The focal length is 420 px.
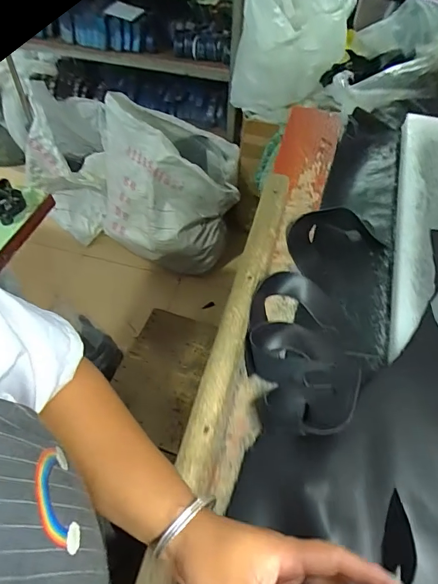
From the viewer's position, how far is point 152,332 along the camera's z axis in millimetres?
1611

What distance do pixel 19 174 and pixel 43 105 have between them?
0.39m

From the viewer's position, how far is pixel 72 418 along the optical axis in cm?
35.0

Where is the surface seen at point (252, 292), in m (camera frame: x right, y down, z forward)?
(0.047, 0.000, 0.596)

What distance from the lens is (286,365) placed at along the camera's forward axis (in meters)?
0.54

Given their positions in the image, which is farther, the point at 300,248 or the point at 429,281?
the point at 300,248

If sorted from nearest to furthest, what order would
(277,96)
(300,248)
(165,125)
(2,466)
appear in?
(2,466) → (300,248) → (277,96) → (165,125)

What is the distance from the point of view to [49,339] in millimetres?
344

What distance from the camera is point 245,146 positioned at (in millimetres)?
1692

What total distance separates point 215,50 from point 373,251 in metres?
1.01

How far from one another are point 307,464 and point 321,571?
175 mm

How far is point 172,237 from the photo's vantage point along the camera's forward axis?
5.619 ft

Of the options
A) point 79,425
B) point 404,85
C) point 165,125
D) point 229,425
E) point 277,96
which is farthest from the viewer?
point 165,125

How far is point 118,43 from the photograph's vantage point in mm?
1474

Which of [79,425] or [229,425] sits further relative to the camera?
[229,425]

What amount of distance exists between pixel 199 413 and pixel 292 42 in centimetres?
125.1

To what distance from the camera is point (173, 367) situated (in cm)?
145.7

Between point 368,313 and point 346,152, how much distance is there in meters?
0.41

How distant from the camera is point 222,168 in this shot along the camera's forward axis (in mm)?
1694

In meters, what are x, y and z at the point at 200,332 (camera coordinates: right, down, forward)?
(-0.071, 0.153, 1.585)

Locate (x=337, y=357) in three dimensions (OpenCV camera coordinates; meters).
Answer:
(0.164, 0.091, 0.584)

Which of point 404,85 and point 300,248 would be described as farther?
point 404,85

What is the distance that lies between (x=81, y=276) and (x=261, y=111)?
3.305ft
